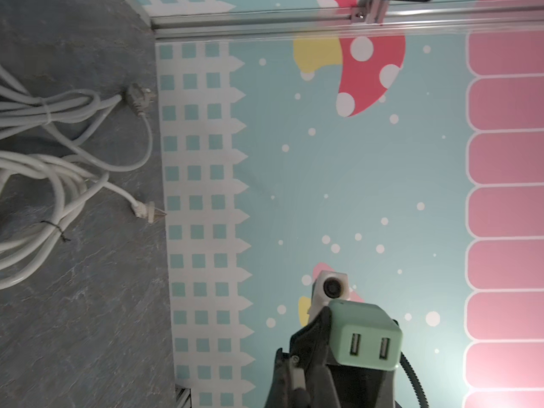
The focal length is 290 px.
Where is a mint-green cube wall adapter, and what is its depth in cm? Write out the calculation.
Location: (366, 336)
Opposite edges: (331, 331), (401, 340)
Apparent size = sqrt((401 - 331)^2 + (340 - 331)^2) = 71 px
Physical size: about 4.6 cm
Distance from the camera = focal length * physical size / apparent size = 290 * 4.6 / 71 = 18.8 cm
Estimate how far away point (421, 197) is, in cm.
60.4
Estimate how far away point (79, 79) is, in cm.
35.9
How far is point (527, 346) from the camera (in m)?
0.61
